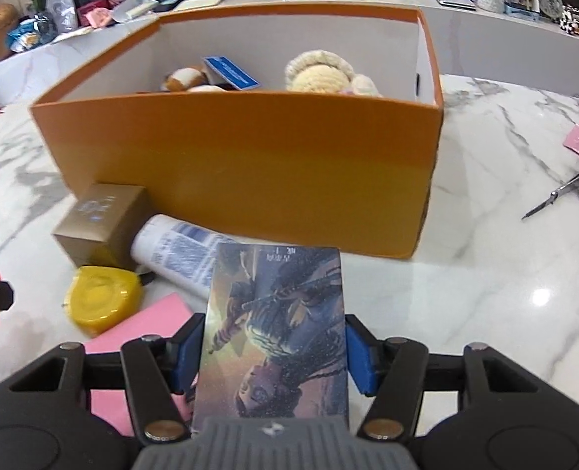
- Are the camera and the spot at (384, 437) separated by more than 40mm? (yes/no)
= Yes.
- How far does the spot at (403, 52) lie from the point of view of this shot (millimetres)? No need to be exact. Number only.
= 318
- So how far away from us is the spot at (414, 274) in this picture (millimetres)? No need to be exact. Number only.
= 230
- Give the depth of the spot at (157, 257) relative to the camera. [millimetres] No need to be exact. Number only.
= 226
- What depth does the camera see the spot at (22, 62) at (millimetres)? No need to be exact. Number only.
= 1432
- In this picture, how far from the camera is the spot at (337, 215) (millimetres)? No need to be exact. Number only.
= 223
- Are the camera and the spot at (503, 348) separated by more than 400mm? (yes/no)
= No.
